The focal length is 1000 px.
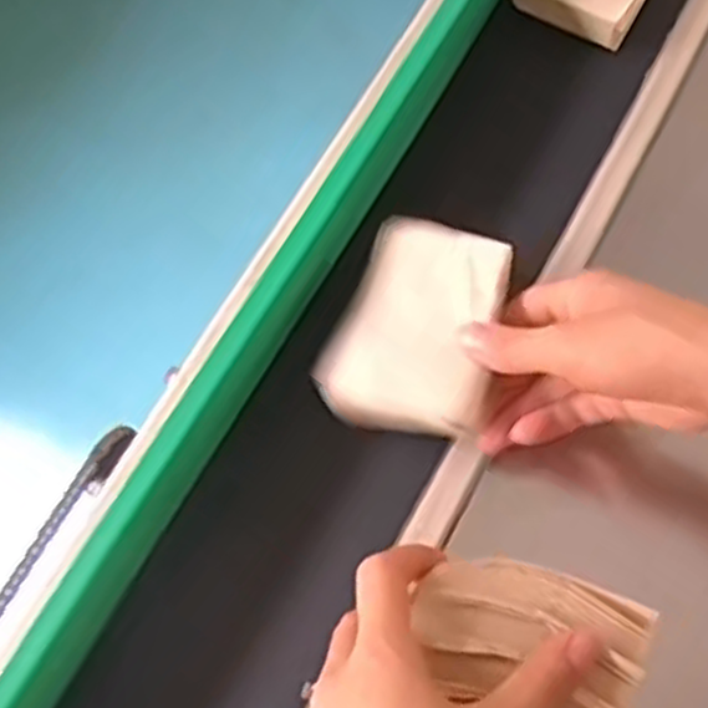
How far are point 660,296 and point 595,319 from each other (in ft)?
0.09

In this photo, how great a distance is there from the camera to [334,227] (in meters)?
0.61

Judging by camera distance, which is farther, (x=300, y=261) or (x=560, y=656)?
(x=300, y=261)

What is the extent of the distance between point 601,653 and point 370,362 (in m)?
0.17

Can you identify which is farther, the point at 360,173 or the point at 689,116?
the point at 689,116

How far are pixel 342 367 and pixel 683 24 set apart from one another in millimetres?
322

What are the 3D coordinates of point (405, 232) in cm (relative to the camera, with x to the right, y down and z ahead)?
(2.6, -6.3, 51.2)

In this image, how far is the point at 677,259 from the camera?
41.58 inches

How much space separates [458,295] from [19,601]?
0.925 feet

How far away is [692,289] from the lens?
107.4 cm

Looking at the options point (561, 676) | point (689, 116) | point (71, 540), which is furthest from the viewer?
point (689, 116)

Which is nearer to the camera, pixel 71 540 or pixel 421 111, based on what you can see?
pixel 71 540

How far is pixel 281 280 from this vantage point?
0.59m

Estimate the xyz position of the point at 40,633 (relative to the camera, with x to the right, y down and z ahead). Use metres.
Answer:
(-0.162, 0.145, 0.536)

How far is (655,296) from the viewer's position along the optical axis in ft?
1.37

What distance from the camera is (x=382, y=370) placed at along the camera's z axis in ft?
1.61

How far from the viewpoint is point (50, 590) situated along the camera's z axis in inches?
21.01

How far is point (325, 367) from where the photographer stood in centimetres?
50.3

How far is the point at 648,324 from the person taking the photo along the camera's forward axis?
1.355ft

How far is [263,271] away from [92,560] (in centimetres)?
18.3

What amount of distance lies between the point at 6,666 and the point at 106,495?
9.8cm

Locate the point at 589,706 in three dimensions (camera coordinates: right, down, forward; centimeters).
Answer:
(9.6, 14.3, 40.5)

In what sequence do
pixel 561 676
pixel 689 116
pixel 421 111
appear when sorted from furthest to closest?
1. pixel 689 116
2. pixel 421 111
3. pixel 561 676
